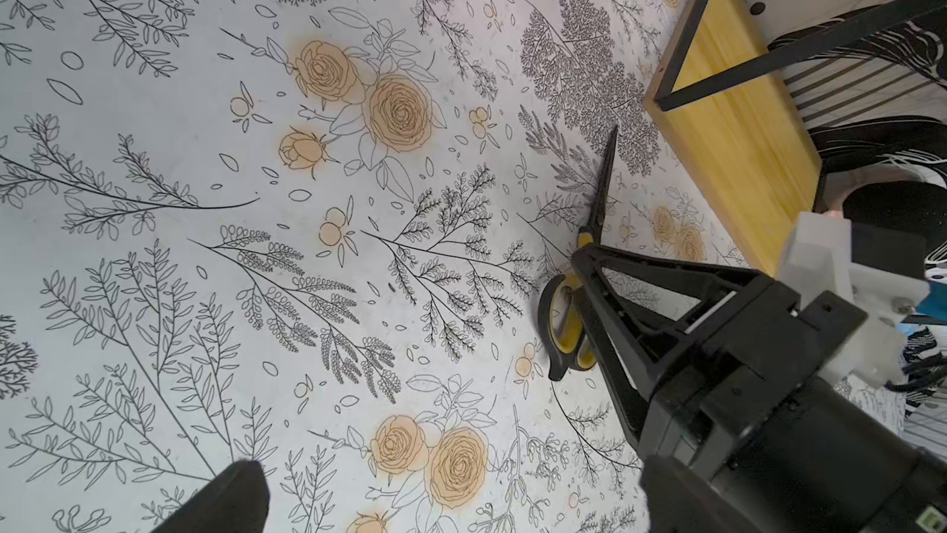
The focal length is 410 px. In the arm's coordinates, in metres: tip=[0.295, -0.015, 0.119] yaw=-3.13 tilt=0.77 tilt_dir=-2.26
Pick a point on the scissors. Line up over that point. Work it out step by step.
Scissors: pixel (561, 298)
Where the gripper would land: (320, 383)
Error right in the picture ≈ 0.154 m
Error up in the picture ≈ 0.032 m
Picture right, in the arm's axes = (cos(yaw), sin(yaw)) = (cos(-3.13), sin(-3.13)) = (-1.000, -0.012)
Picture up, in the arm's axes = (-sin(yaw), cos(yaw)) = (0.012, -1.000)
Move = error right × picture right + error up × picture up = 0.154 × (-1.000, -0.012) + 0.032 × (0.012, -1.000) = (-0.154, -0.034) m
Goal = tip + move = (0.295, -0.015) + (-0.154, -0.034) = (0.141, -0.049) m
Length of the move = √((-0.154)² + (-0.034)²) = 0.158 m
Lined up before the move (within 0.02 m)? 0.158 ≥ 0.02, so no
